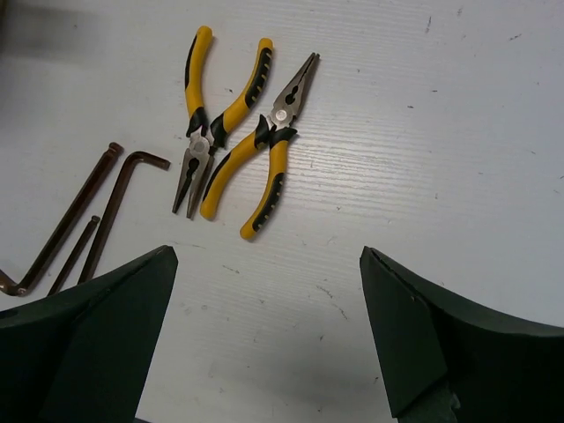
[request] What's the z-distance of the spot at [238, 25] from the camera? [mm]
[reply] 303 mm
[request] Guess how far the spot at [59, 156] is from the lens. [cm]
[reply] 32.7 cm
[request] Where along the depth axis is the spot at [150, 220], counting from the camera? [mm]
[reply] 306 mm
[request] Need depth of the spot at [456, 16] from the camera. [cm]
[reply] 27.1 cm
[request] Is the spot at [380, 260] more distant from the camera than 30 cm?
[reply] no
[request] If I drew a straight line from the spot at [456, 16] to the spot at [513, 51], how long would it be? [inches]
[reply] 2.0 in
